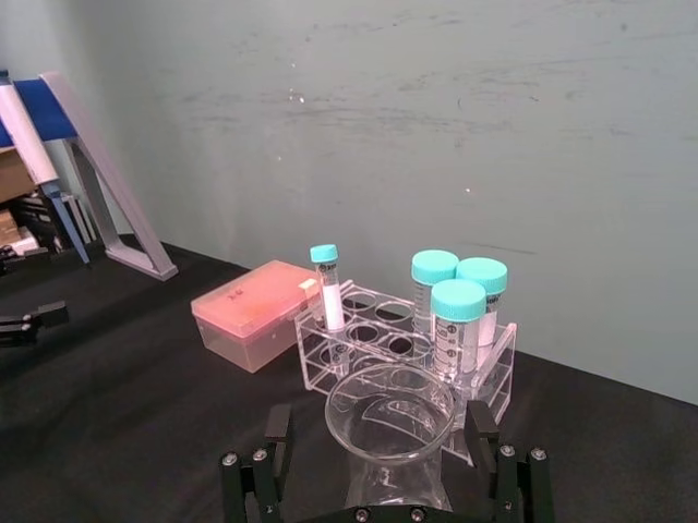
- Which is at a greater distance from the camera, the spot at pixel (110, 296) or the spot at pixel (314, 422)?
- The spot at pixel (110, 296).
- Which is at a greater distance from the camera, the spot at pixel (497, 49) or the spot at pixel (225, 51)?
- The spot at pixel (225, 51).
- Which is at a greater distance from the camera, the spot at pixel (302, 500) or the spot at pixel (187, 201)?
- The spot at pixel (187, 201).
- In this image, is the spot at pixel (336, 168) over 100 centimetres away from the camera?
- No.
- How far apart, point to point, are the spot at pixel (110, 296) and the spot at pixel (187, 201)?
- 63.5 centimetres.
